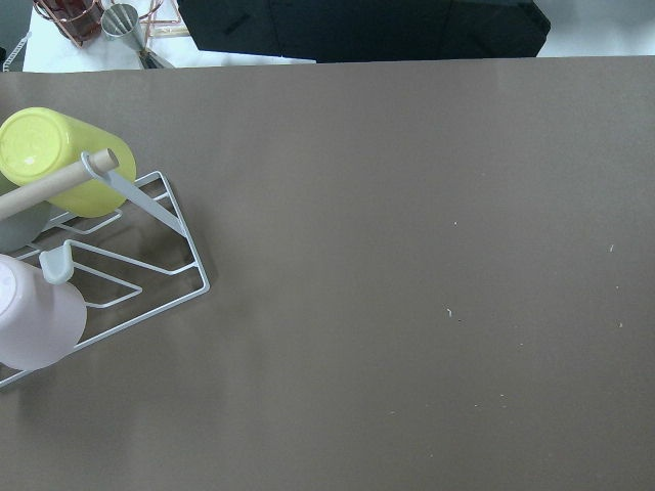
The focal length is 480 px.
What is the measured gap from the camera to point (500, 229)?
0.457 meters

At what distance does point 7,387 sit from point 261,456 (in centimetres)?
25.2

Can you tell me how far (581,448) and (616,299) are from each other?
13.8 centimetres

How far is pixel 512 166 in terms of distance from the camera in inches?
18.51

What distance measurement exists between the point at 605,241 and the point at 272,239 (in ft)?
1.041

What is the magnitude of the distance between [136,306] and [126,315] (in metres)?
0.013

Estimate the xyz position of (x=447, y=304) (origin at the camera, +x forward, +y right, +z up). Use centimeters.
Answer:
(44.5, 11.2, -5.2)

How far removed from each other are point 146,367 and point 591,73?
20.83 inches

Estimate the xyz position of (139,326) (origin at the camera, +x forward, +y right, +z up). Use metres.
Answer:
(0.456, -0.180, -0.075)

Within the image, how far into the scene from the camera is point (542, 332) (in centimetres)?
43.5

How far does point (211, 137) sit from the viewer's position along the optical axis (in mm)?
493

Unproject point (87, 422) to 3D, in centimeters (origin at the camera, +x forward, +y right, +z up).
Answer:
(43.8, -22.2, -16.1)

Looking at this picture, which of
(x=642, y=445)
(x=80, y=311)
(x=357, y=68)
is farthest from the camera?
(x=357, y=68)

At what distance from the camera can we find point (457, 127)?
1.579 feet

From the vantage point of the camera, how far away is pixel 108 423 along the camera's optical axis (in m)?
0.437

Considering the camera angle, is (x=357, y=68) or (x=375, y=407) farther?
(x=357, y=68)

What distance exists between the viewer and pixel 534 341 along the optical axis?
1.424 ft

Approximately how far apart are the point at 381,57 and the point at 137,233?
1.093ft

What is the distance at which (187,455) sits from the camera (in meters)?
0.428

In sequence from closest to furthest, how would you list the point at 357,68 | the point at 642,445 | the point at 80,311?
the point at 80,311, the point at 642,445, the point at 357,68

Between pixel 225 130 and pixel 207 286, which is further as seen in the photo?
pixel 225 130

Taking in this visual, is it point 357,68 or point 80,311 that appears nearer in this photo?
point 80,311

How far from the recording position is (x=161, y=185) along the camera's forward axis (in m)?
0.483
